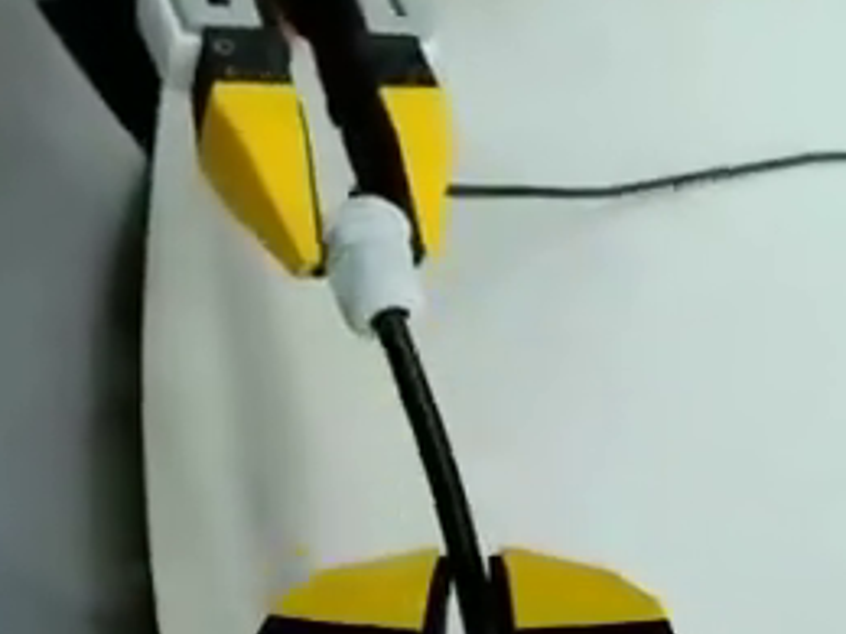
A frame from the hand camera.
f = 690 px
gland position in the image = 366,268
